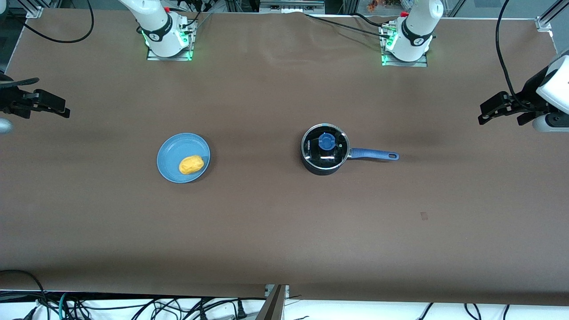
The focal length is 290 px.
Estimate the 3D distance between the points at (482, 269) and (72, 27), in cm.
193.3
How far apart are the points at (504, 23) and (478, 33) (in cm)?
14.4
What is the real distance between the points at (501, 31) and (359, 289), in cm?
129.4
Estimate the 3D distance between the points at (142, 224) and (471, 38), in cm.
156.9
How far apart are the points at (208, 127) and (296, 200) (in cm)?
45.4
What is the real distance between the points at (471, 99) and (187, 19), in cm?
127.2
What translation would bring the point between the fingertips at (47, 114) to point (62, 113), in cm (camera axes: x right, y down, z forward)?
5.0, 0.1, -2.0
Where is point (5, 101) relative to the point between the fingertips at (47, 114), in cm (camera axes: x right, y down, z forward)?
2.8, -0.3, -13.2
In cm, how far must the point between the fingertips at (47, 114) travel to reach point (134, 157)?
45.0
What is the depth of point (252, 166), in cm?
110.4
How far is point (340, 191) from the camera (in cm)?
107.2
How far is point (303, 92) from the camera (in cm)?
120.6
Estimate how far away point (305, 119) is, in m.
1.17
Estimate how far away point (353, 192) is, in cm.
106.9
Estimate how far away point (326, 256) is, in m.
1.00
